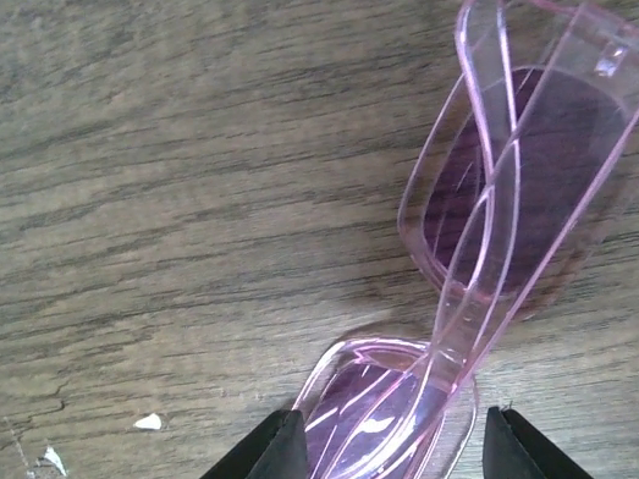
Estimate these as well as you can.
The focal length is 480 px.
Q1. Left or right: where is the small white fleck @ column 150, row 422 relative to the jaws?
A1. Left

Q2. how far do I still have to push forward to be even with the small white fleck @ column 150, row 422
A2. Approximately 33 mm

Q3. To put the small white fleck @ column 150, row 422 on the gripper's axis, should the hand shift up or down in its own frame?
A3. Down

